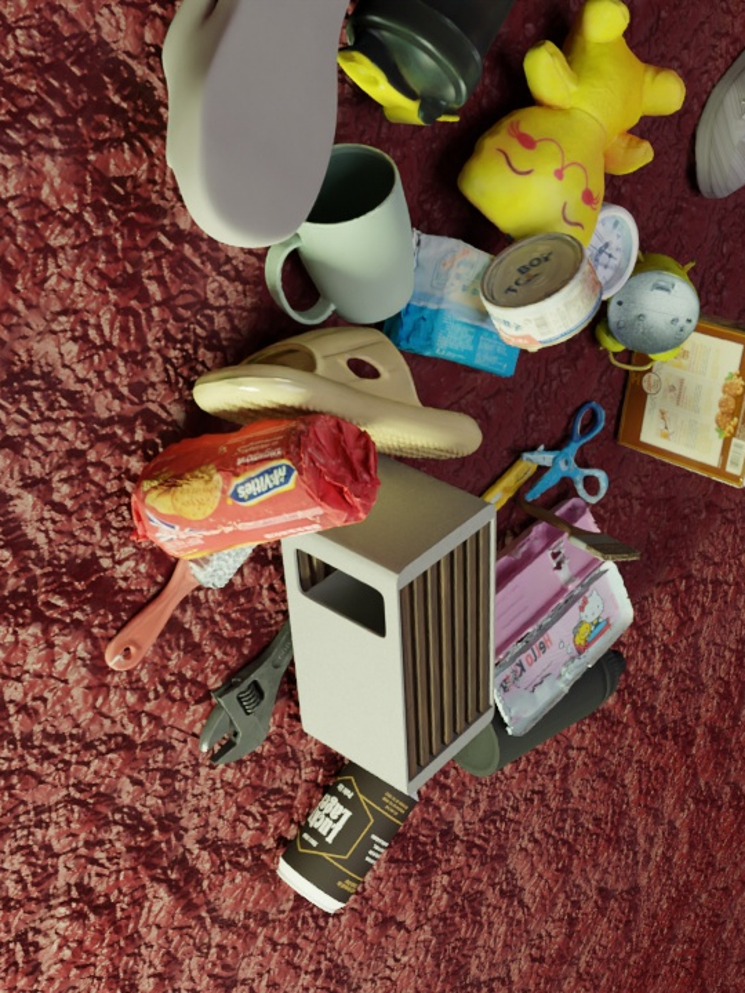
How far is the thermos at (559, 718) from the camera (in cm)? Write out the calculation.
Edges: (457, 765), (625, 663)
Real size parallel to the image plane ~ 19.4 cm
Size in the image = sqrt((625 - 457)**2 + (765 - 663)**2) = 197 px
Focal length ~ 1270 px
Depth = focal length * real size / size in the image = 1270 * 19.4 / 197 = 125.1 cm
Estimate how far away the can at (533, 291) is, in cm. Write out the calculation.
Edges: (488, 316), (594, 268)
Real size parallel to the image plane ~ 8.6 cm
Size in the image = sqrt((594 - 488)**2 + (316 - 268)**2) = 116 px
Depth = focal length * real size / size in the image = 1270 * 8.6 / 116 = 94.2 cm
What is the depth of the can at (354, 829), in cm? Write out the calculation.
Edges: (382, 780), (303, 896)
Real size parallel to the image plane ~ 12.4 cm
Size in the image = sqrt((382 - 303)**2 + (896 - 780)**2) = 140 px
Depth = focal length * real size / size in the image = 1270 * 12.4 / 140 = 112.5 cm
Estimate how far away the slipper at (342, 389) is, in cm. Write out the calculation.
Edges: (200, 376), (482, 438)
Real size parallel to the image plane ~ 21.0 cm
Size in the image = sqrt((482 - 200)**2 + (438 - 376)**2) = 289 px
Depth = focal length * real size / size in the image = 1270 * 21.0 / 289 = 92.3 cm
